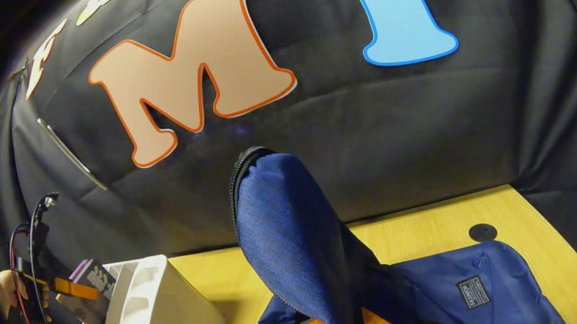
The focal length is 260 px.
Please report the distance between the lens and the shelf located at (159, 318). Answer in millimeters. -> I'd estimate 267 millimeters.
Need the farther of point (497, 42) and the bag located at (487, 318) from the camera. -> It would be point (497, 42).
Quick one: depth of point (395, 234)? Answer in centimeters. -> About 42.8 centimeters.
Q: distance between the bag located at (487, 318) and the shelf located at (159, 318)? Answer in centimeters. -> roughly 43.5 centimeters
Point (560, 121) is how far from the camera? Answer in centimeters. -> The depth is 28.5 centimeters.
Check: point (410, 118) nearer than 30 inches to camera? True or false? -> true
